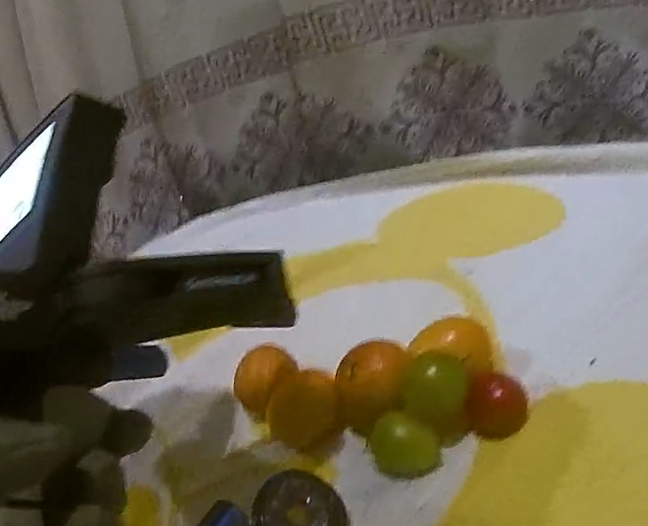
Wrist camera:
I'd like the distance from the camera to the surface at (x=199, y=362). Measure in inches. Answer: 14.1 inches
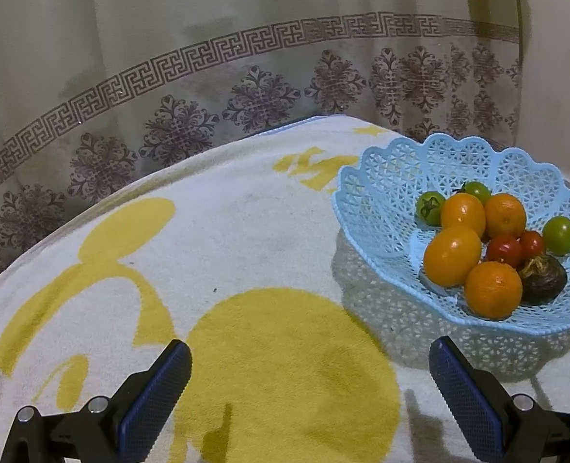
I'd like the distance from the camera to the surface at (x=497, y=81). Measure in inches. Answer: 25.2 inches
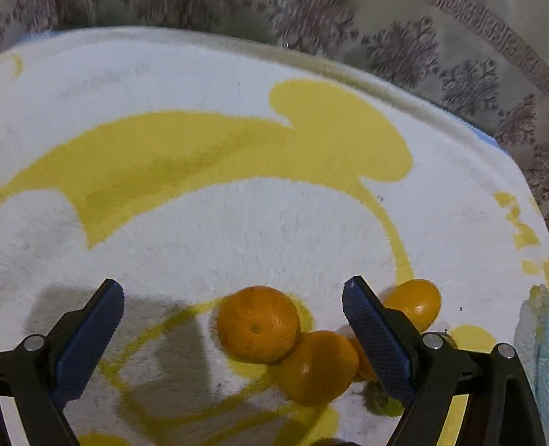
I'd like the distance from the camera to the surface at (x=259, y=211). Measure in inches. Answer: 7.3 inches
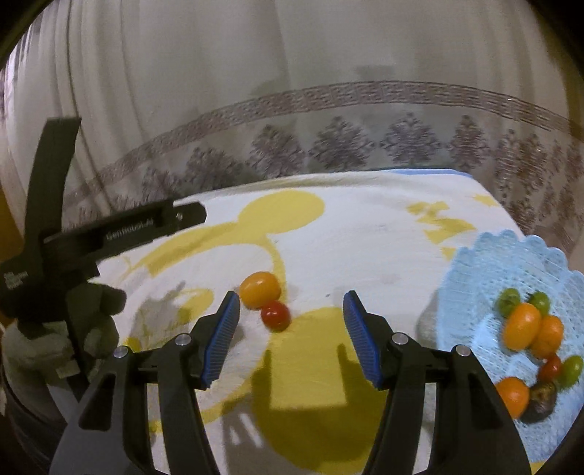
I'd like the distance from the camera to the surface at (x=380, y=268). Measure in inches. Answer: 9.0 inches
